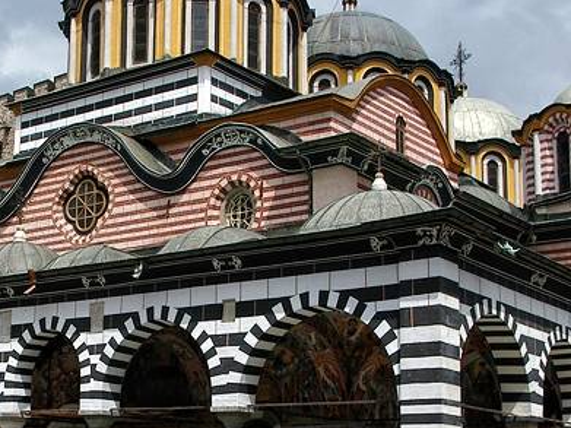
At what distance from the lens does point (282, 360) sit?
63.3 feet

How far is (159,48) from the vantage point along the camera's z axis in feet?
77.8

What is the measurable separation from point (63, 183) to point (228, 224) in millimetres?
3663

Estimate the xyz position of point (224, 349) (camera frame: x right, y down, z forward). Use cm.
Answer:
(-77, 173, 1575)

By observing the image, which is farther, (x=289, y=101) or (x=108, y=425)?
(x=289, y=101)

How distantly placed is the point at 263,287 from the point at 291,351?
3709mm

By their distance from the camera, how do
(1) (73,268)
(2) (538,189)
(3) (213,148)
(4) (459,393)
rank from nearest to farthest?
1. (4) (459,393)
2. (1) (73,268)
3. (3) (213,148)
4. (2) (538,189)

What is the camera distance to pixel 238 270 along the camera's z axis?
52.0ft

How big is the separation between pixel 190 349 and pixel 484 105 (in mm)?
17316

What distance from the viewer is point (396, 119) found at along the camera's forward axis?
22570mm

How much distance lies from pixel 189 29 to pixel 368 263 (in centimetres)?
1036

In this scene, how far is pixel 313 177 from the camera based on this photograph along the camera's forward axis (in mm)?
19328

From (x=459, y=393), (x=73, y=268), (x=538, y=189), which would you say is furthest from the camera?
(x=538, y=189)

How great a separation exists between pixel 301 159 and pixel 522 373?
5.01m

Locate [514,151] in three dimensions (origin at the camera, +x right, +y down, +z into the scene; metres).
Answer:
(6.01, -1.64, 33.97)

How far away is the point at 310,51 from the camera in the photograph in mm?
30299

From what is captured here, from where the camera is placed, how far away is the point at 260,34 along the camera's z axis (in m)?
24.7

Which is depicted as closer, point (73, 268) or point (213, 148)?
point (73, 268)

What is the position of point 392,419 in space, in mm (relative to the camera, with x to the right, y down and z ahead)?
(1574, 3058, 18611)

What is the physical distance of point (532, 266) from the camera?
16.4 m

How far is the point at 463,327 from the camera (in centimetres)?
1482

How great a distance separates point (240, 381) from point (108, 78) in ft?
32.1

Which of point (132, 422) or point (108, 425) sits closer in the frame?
point (108, 425)
